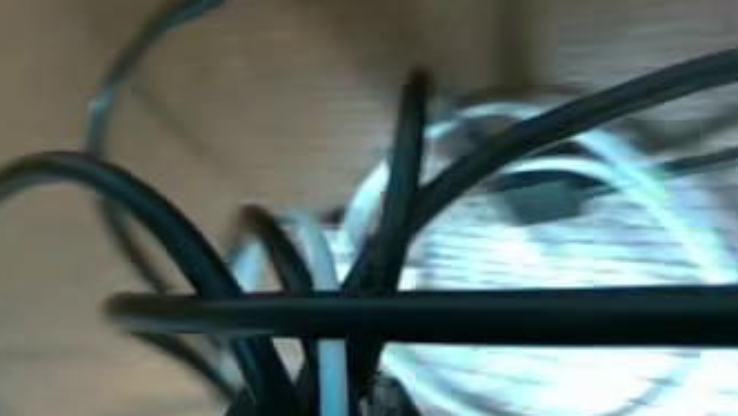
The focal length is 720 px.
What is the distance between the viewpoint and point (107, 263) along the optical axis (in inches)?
11.37

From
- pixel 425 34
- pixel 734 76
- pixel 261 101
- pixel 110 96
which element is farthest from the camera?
pixel 110 96

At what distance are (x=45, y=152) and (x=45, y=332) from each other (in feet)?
0.312

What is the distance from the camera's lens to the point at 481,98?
0.199m

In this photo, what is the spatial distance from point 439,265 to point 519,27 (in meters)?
0.075

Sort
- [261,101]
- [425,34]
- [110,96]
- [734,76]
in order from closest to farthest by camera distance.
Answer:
[734,76], [425,34], [261,101], [110,96]

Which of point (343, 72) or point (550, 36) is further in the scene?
point (343, 72)

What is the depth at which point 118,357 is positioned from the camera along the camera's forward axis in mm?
309

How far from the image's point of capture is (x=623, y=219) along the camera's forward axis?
0.195 metres

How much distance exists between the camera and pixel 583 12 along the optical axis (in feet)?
0.591

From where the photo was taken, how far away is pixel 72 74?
0.850 feet

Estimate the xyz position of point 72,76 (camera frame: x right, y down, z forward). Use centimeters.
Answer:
(-11.1, -4.9, 26.0)

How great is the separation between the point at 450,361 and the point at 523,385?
0.023 metres

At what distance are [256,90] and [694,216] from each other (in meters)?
0.130

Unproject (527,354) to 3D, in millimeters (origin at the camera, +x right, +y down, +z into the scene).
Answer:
(47, 44, 222)

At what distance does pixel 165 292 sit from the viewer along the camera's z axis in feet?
0.918

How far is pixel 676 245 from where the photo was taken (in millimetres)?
192

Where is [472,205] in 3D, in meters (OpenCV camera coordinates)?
(0.029, -0.001, 0.211)

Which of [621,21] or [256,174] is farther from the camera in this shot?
[256,174]

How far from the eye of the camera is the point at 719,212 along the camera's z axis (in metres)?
0.184

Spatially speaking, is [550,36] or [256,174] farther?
[256,174]

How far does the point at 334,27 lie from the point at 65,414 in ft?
0.816

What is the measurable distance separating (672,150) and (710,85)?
0.017 meters
